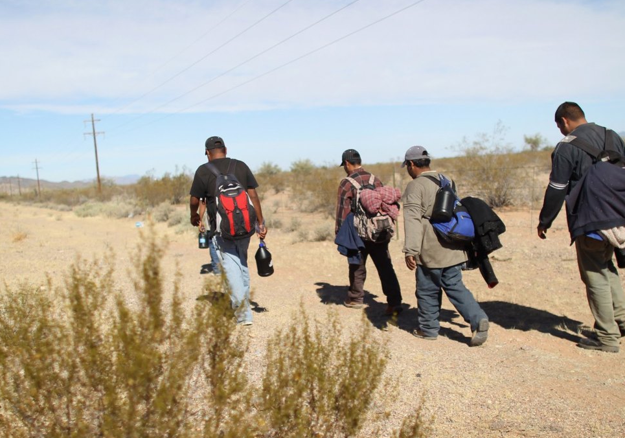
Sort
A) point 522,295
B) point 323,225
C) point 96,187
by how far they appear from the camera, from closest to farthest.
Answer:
point 522,295 < point 323,225 < point 96,187

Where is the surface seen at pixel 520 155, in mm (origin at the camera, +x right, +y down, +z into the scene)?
(8677, -2662, 23746)

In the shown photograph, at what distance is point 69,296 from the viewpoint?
290 centimetres

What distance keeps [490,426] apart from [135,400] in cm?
228

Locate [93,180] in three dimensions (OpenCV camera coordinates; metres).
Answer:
(-20.16, -3.55, 52.37)

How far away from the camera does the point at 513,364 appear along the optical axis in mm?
4736

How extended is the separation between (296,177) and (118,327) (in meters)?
28.8

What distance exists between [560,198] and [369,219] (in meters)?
1.83

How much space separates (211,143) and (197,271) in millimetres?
4149

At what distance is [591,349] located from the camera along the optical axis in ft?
16.8

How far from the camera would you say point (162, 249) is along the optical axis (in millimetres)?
2775

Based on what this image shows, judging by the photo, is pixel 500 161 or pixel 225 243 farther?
pixel 500 161

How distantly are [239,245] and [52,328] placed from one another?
2.64 m

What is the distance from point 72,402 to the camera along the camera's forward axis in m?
2.74

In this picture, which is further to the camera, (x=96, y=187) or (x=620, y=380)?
(x=96, y=187)

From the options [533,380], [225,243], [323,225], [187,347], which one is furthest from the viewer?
[323,225]

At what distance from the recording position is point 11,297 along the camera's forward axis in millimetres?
4111

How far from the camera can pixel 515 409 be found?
3.78 meters

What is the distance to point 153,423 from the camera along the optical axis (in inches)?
94.3

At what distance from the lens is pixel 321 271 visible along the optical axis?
951 centimetres

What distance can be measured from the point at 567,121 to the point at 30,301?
5088mm

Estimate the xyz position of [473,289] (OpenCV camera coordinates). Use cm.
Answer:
(221, 97, 781)

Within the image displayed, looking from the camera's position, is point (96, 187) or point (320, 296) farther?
point (96, 187)
